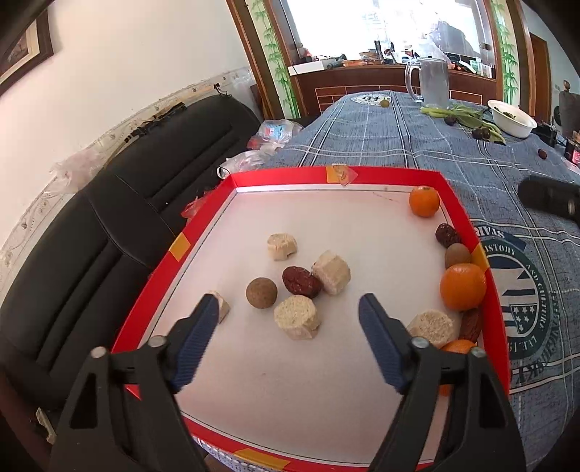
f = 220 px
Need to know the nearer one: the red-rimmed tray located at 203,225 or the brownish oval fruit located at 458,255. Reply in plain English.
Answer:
The nearer one is the brownish oval fruit.
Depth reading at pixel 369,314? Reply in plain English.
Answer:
9.0 cm, roughly.
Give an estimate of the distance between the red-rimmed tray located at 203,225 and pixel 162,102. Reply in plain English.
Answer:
It comes to 113.9 cm.
